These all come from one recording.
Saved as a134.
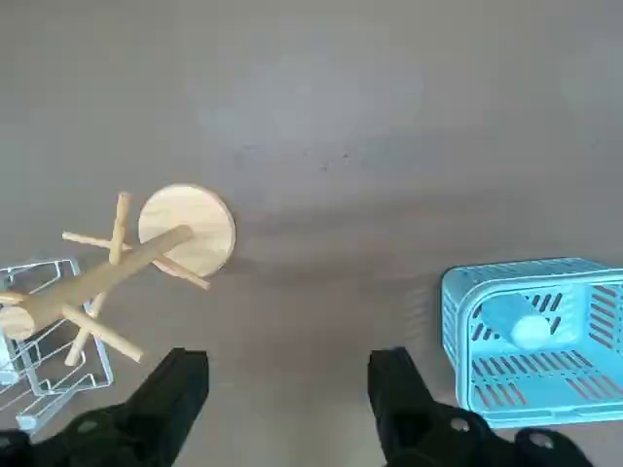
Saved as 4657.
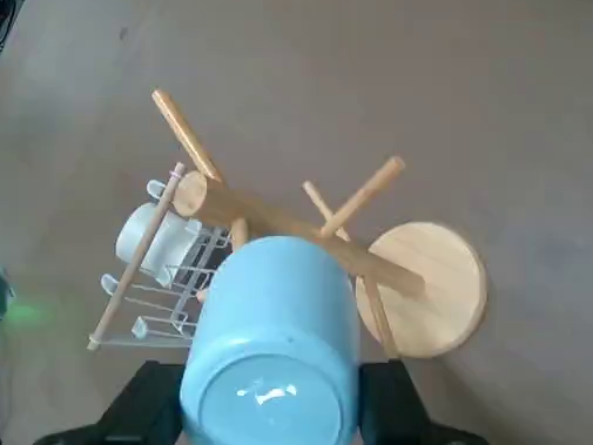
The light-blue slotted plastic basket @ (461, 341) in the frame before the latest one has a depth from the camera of 47 cm.
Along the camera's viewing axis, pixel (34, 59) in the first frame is 54 cm out.
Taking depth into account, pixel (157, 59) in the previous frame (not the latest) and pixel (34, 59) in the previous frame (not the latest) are 18 cm apart.
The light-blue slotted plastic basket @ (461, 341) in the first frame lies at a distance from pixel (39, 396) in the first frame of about 69 cm.
